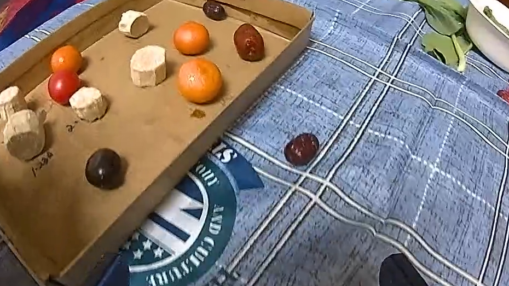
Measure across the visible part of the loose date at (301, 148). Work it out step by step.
True span ≈ 2.7 cm
Endpoints: (288, 162), (315, 136)
Apparent span = √((315 − 288)² + (162 − 136)²) = 37 px
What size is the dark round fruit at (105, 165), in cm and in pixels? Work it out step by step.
True span ≈ 2.8 cm
Endpoints: (102, 190), (108, 148)
Apparent span = √((108 − 102)² + (190 − 148)²) = 42 px
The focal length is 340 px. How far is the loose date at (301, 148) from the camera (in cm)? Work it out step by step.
Distance = focal length × true span / apparent span = 340 × 2.7 / 37 = 24.8 cm
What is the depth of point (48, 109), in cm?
25.7
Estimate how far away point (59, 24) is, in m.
0.328
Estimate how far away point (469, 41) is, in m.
0.355
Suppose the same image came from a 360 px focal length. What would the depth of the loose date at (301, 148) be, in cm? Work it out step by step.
Distance = focal length × true span / apparent span = 360 × 2.7 / 37 = 26.3 cm
